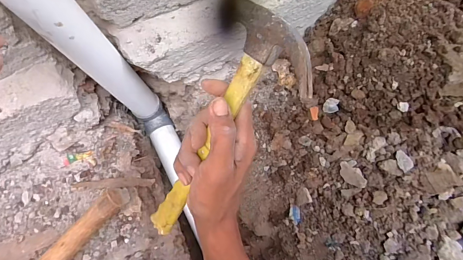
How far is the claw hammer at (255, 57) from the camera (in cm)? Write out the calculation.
Edges: (247, 0), (167, 234)
Actual size across the view: about 24.8 cm
Apparent size = sqrt((247 - 167)^2 + (234 - 0)^2) = 247 px
Focal length: about 290 px
Depth = focal length * actual size / apparent size = 290 * 24.8 / 247 = 29.1 cm
